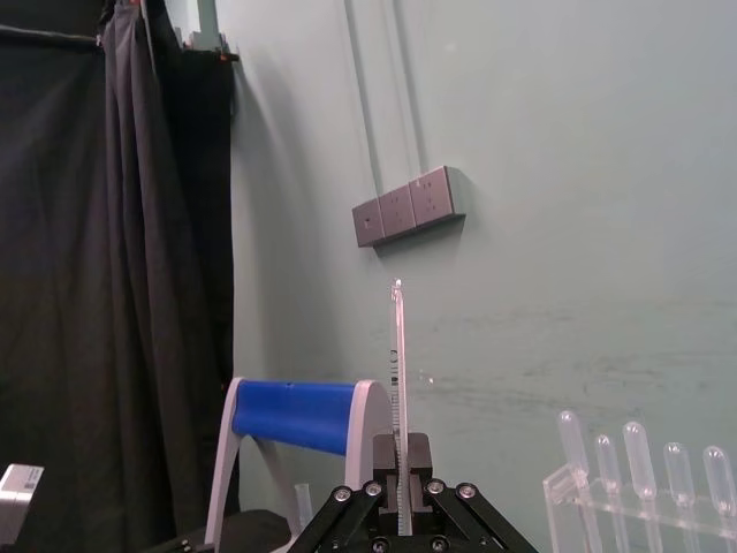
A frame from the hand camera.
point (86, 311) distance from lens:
43.7 inches
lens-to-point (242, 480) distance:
56.5 inches
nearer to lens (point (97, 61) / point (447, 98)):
Point (447, 98)
